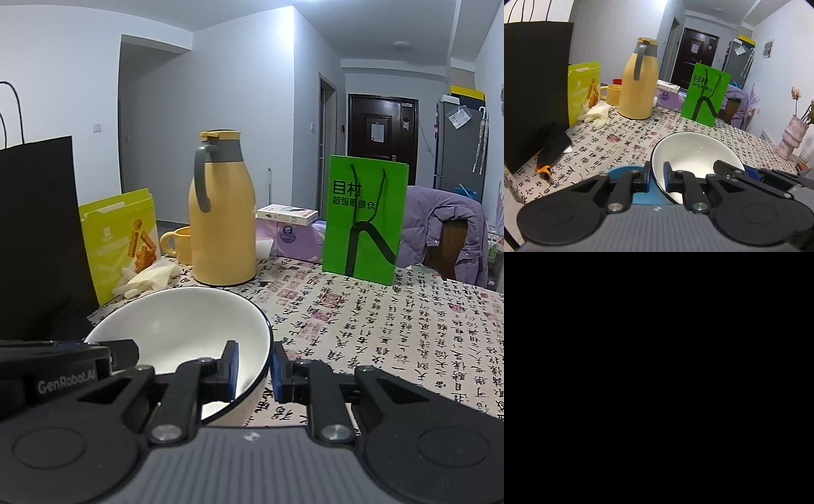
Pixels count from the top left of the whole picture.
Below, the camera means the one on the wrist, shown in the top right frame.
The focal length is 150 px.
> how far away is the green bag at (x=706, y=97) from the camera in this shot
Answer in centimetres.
65.3 cm.
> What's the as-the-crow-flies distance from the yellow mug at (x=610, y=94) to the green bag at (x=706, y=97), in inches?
17.8 in.
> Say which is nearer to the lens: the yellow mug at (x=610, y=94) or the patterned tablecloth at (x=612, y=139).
The patterned tablecloth.
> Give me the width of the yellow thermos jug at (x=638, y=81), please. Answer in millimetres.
135 mm.
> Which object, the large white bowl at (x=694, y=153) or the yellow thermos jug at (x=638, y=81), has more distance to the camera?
The yellow thermos jug.
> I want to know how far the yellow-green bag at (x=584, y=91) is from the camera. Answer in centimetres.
46.5 cm.
